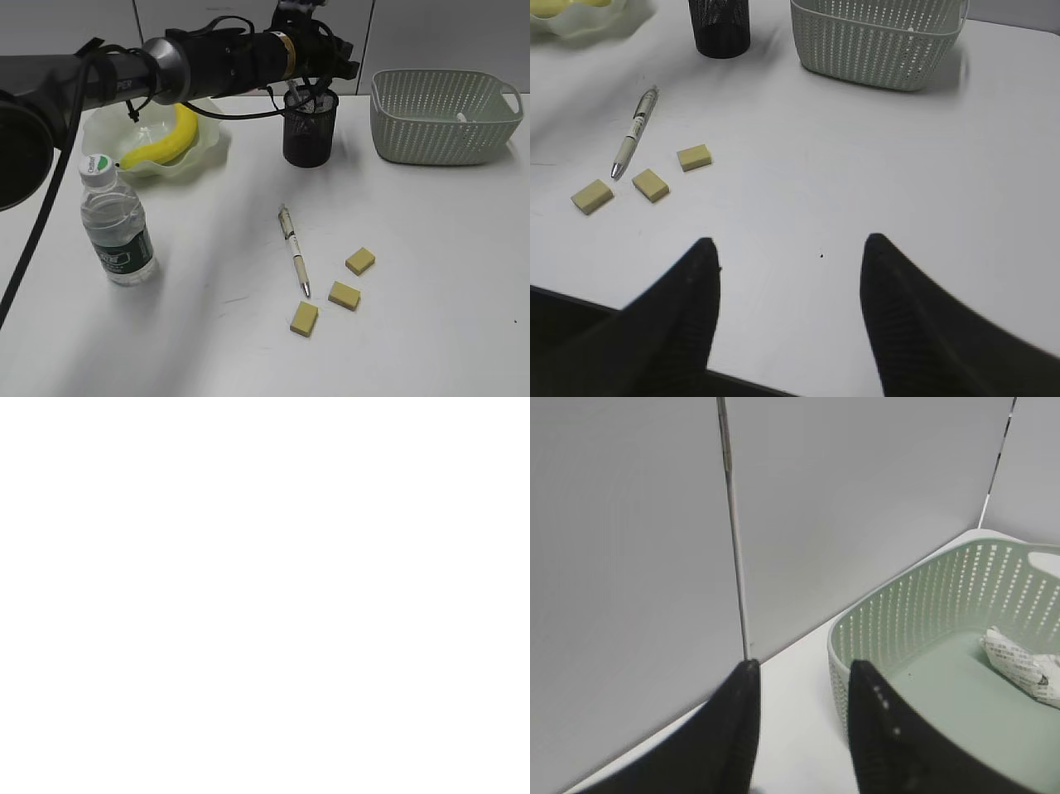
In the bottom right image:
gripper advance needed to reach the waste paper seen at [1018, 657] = 25.1 cm
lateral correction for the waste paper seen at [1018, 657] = right
